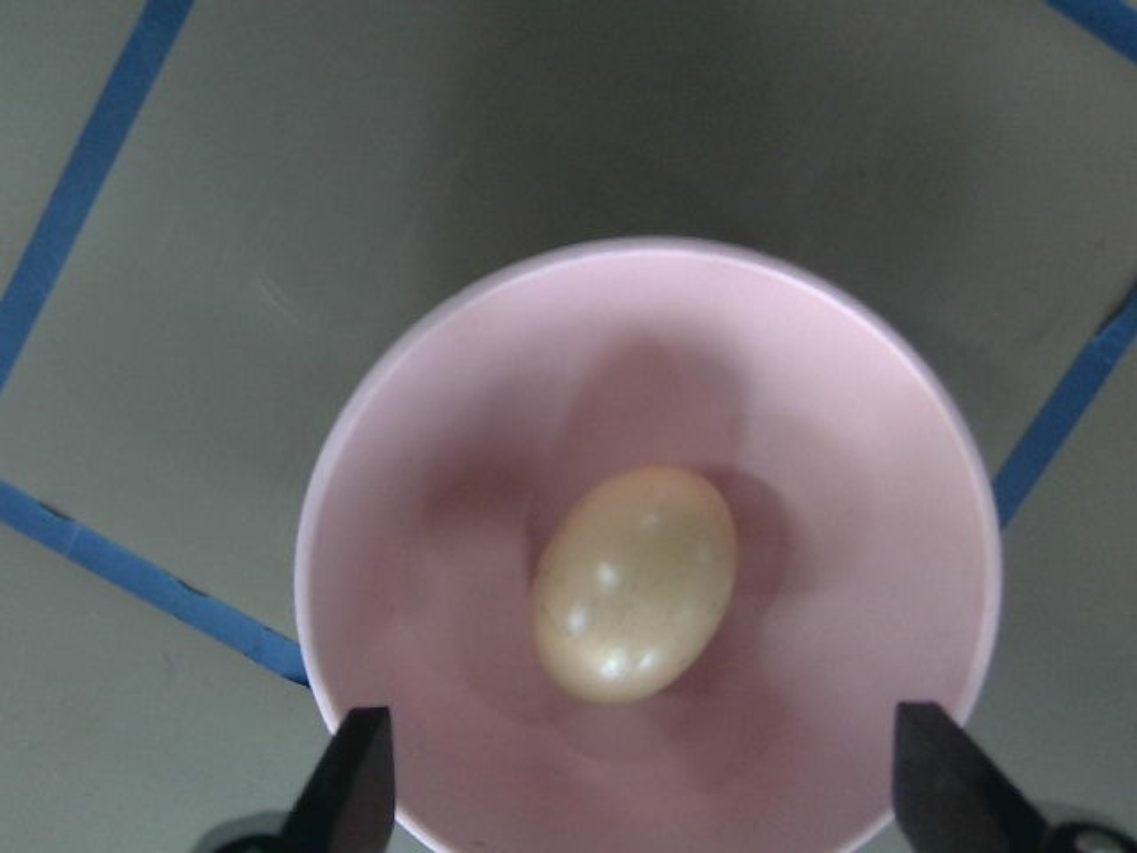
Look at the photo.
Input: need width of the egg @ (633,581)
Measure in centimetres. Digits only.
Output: 4.5
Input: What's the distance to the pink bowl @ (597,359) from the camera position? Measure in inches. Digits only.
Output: 7.3
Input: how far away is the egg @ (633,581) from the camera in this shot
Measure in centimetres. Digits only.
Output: 17.8
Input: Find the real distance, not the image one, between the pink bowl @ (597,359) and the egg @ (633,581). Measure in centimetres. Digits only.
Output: 5.0
